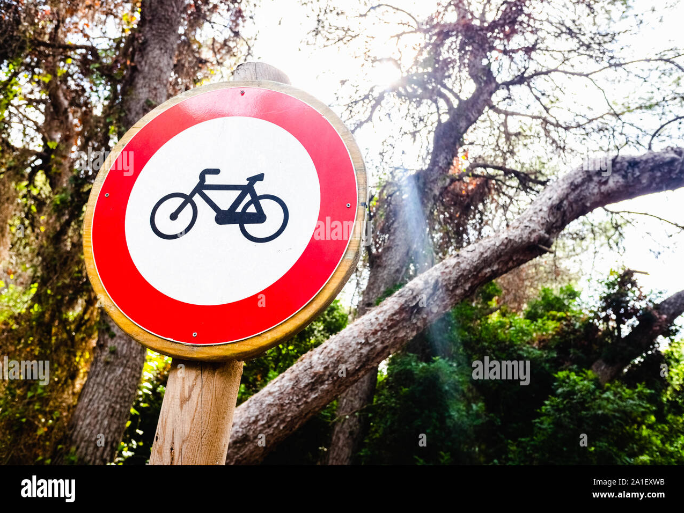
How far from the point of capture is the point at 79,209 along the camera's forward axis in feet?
15.0

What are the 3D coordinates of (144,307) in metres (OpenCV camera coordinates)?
(-0.48, 0.12, 1.10)

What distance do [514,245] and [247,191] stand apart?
436 centimetres

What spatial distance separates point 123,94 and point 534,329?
24.9 ft

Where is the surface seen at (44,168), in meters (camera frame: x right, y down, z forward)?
(-4.16, -1.23, 6.37)

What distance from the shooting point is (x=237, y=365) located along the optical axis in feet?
3.80

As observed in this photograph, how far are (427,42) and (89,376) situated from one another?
234 inches

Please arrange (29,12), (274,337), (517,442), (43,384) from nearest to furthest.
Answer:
(274,337) → (43,384) → (29,12) → (517,442)

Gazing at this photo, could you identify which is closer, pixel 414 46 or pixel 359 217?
pixel 359 217

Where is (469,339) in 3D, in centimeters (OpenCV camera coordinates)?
(207, 135, 741)

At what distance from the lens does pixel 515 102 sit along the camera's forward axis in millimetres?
7179

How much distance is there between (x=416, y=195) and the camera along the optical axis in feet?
23.6

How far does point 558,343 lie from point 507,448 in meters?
2.66

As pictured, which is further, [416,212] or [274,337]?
[416,212]

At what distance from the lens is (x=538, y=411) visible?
6.24 metres

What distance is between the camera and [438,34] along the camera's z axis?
630 cm

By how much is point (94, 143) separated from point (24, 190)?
3.66m

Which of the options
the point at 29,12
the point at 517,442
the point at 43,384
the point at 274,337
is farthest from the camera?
the point at 517,442

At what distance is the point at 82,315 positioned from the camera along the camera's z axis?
4469 millimetres

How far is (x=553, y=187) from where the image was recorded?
529cm

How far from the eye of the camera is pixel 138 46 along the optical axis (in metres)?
4.82

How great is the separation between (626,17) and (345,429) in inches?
263
